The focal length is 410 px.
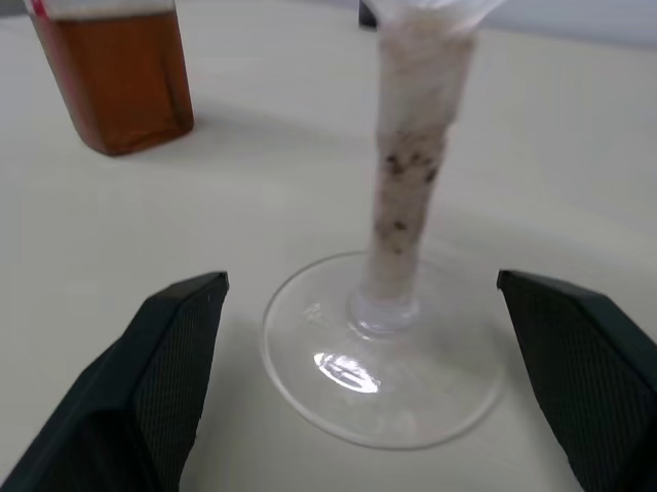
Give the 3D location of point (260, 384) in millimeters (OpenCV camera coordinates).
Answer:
(-17, 36, 105)

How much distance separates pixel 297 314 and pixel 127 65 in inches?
6.00

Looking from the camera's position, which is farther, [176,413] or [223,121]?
[223,121]

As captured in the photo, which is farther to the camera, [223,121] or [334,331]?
[223,121]

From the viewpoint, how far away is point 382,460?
92 millimetres

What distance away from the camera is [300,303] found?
126mm

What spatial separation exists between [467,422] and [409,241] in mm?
47

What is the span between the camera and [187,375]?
7.4 centimetres

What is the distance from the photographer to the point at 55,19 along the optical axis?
16.9 centimetres

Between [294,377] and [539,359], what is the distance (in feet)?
0.19

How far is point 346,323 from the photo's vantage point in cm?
12.0

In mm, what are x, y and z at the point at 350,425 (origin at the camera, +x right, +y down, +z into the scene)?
(6, 44, 99)

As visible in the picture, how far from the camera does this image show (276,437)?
3.70 inches

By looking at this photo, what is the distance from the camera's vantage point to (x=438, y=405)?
0.335ft

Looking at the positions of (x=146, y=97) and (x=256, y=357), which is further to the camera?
(x=146, y=97)

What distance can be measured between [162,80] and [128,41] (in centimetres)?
2.3

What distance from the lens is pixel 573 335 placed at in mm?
72

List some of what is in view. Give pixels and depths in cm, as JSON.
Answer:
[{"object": "little reddish-amber drink", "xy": [118, 77], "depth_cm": 19.0}]
